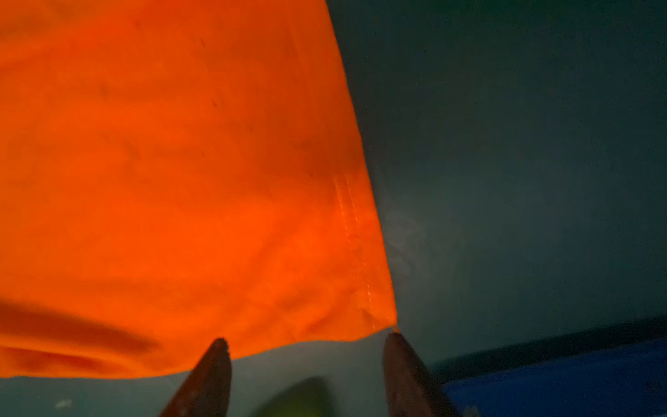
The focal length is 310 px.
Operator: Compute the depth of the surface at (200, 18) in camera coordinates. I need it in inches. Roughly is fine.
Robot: 5in
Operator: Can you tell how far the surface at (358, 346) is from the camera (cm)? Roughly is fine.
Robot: 19cm
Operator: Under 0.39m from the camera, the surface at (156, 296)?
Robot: Yes
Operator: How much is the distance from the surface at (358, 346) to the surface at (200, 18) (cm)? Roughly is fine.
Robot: 18cm
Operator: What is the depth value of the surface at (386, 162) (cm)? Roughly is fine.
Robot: 16cm
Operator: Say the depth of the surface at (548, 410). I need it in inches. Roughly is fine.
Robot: 7in
